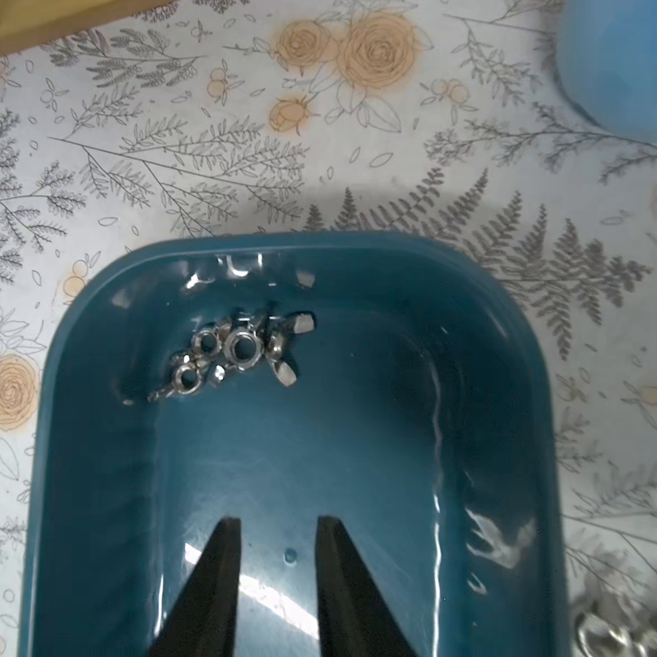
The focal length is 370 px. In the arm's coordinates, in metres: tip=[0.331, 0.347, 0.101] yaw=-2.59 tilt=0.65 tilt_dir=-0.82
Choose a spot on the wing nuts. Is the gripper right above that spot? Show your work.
Wing nuts: pixel (236, 353)
Spot straight below the gripper: (304, 474)
Error right in the picture ≈ -0.033 m
Error up in the picture ≈ 0.053 m
Picture right, in the arm's axes = (cos(yaw), sin(yaw)) = (cos(-2.59), sin(-2.59)) = (-0.852, -0.524)
Picture up, in the arm's axes = (-sin(yaw), cos(yaw)) = (0.524, -0.852)
Move = error right × picture right + error up × picture up = -0.033 × (-0.852, -0.524) + 0.053 × (0.524, -0.852) = (0.056, -0.028) m
New position = tip + move = (0.331, 0.347) + (0.056, -0.028) = (0.387, 0.319) m
Length of the move = √(0.056² + (-0.028)²) = 0.063 m
Lined up (within 0.02 m)? 0.063 ≥ 0.02, so no
